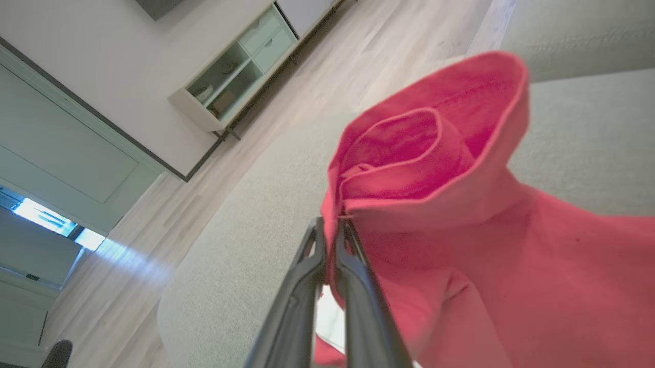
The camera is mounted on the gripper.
point (x=134, y=47) distance to camera	1.60 metres
point (x=130, y=62) depth (from camera)	1.61 metres
distance from point (x=65, y=30) to point (x=89, y=76)	0.27 metres
estimated depth of point (x=452, y=37)	1.11 metres
point (x=287, y=16) distance to camera	1.99 metres
